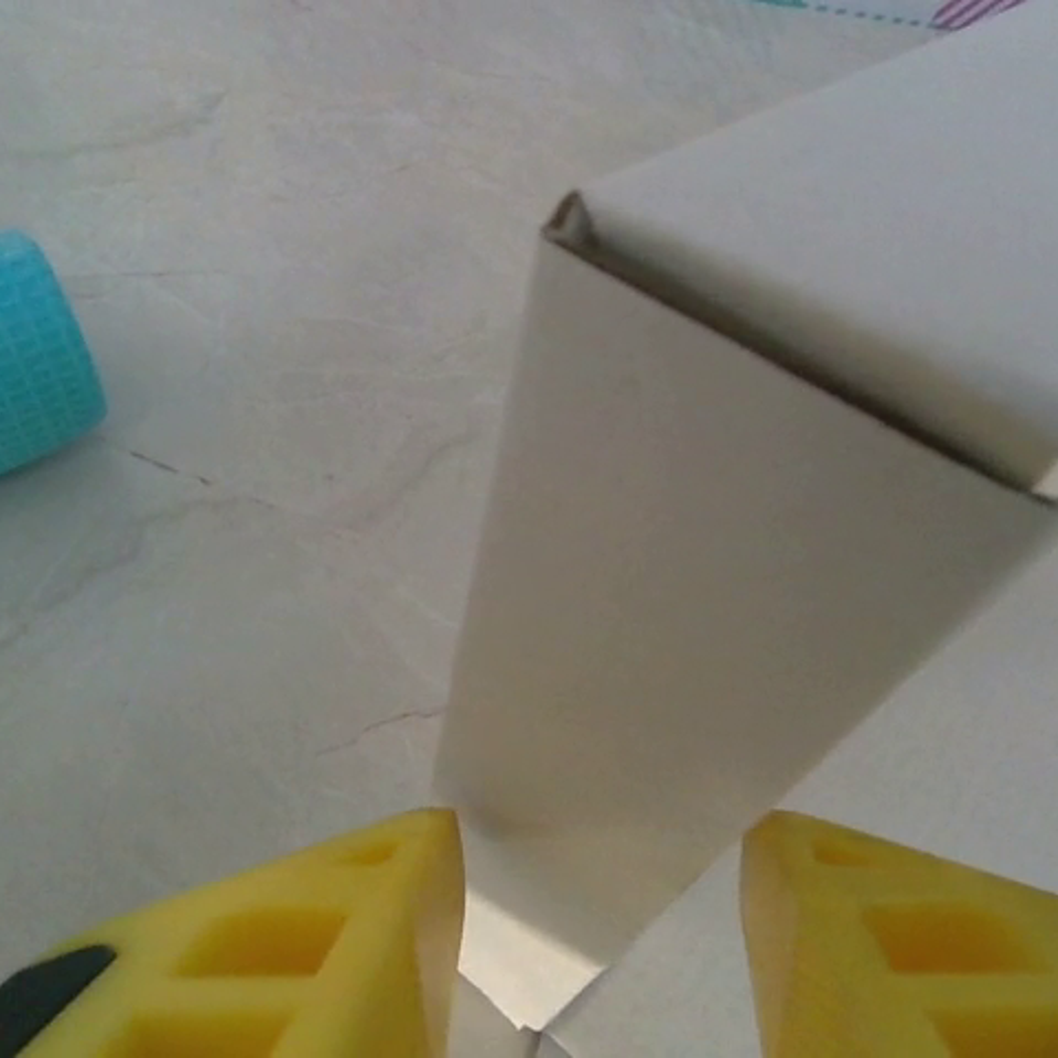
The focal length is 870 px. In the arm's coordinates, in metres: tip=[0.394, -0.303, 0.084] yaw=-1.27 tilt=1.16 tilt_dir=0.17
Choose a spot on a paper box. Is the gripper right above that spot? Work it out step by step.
Paper box: pixel (825, 331)
Going straight down, the gripper lands at: (603, 859)
Gap right in the picture ≈ -0.008 m, ignoring height (the point only appears right of the landing spot because of the viewpoint)
Gap up in the picture ≈ 0.006 m
Picture right, in the arm's axes = (cos(yaw), sin(yaw)) = (cos(-1.27), sin(-1.27)) = (0.296, -0.955)
Picture up, in the arm's axes = (-sin(yaw), cos(yaw)) = (0.955, 0.296)
Move = gap right × picture right + gap up × picture up = -0.008 × (0.296, -0.955) + 0.006 × (0.955, 0.296) = (0.003, 0.009) m
Target = tip + move = (0.394, -0.303) + (0.003, 0.009) = (0.397, -0.294) m
Length of the move = √(0.003² + 0.009²) = 0.009 m
Lined up (within 0.02 m)? 0.009 < 0.02, so yes
